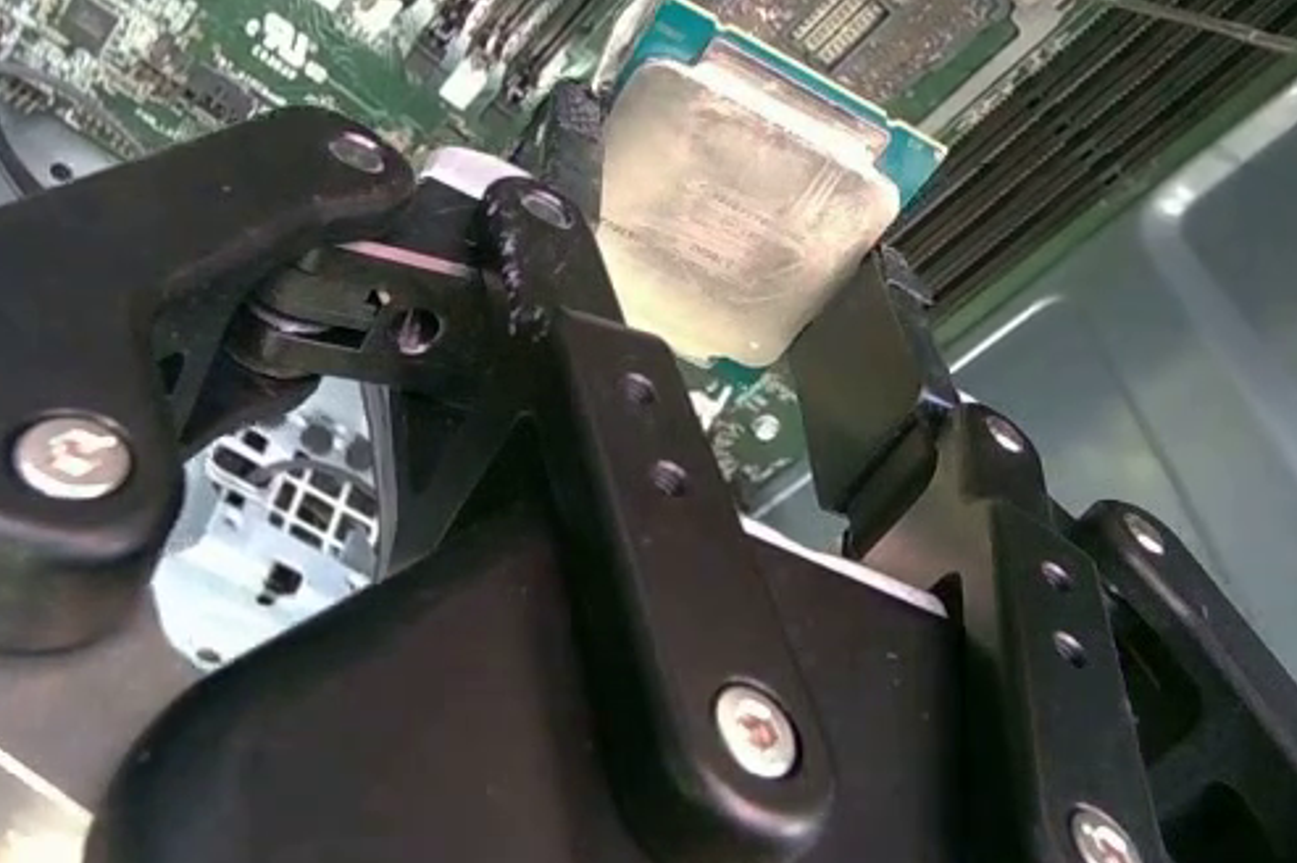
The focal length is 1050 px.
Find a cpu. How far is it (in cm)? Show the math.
Location: (737, 185)
Endpoints: (604, 126), (848, 271)
Size in the image = sqrt((848 - 604)**2 + (271 - 126)**2) = 284 px
Real size ~ 4.1 cm
Distance = focal length * real size / size in the image = 1050 * 4.1 / 284 = 15.2 cm
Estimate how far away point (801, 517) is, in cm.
30.0
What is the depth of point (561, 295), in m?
0.100
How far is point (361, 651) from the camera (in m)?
0.062
